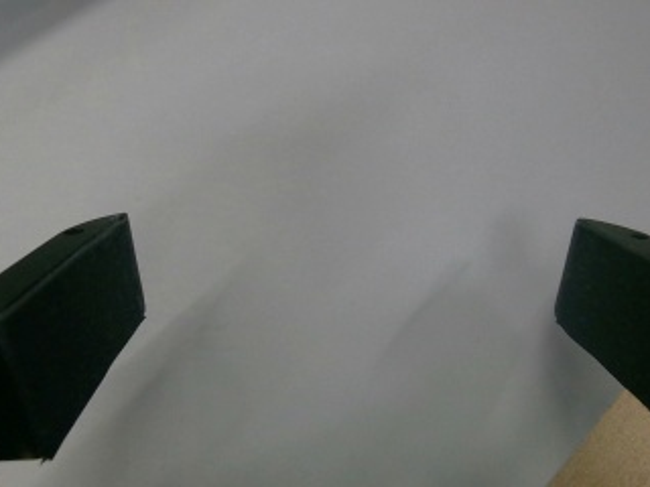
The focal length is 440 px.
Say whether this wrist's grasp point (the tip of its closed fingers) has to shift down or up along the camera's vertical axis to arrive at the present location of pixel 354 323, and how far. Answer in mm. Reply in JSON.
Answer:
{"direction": "down", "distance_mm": 18}

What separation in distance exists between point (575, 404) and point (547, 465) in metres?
0.016

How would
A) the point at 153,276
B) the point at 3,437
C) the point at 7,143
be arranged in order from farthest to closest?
1. the point at 7,143
2. the point at 153,276
3. the point at 3,437

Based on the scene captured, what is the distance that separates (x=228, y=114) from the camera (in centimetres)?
14.2

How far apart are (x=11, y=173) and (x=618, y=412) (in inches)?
7.12

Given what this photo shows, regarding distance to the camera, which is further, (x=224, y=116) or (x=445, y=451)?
(x=224, y=116)

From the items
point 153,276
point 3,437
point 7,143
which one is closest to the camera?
point 3,437

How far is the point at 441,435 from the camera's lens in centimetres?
10.1

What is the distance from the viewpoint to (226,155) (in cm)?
13.5

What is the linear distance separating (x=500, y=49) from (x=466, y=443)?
0.406 ft

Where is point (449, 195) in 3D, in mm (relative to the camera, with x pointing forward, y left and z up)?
(127, -36, 14)

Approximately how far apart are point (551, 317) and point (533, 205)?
1.26 inches

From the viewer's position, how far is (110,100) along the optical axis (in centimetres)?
14.7

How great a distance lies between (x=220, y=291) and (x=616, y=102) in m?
0.133

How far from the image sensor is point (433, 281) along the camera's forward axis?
11.6cm

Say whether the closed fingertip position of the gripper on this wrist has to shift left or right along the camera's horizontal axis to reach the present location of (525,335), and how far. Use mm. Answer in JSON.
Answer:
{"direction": "right", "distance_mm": 41}

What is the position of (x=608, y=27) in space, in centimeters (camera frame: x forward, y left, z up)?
(15.0, -9.7, 7.4)

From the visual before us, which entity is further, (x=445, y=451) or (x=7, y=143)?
(x=7, y=143)

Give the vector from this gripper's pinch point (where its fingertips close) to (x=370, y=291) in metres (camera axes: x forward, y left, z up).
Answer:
(0.004, -0.004, -0.010)

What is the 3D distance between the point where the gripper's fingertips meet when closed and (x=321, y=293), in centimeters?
1.5

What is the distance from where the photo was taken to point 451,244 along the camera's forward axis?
12.0cm

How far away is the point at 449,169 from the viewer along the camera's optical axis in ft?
0.427

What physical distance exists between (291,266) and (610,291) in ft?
0.238

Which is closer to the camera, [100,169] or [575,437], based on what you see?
[575,437]

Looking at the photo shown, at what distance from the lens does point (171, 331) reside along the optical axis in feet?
0.371

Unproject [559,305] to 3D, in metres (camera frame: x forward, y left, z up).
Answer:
(0.105, -0.056, -0.015)

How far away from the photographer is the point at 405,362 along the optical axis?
0.355 feet
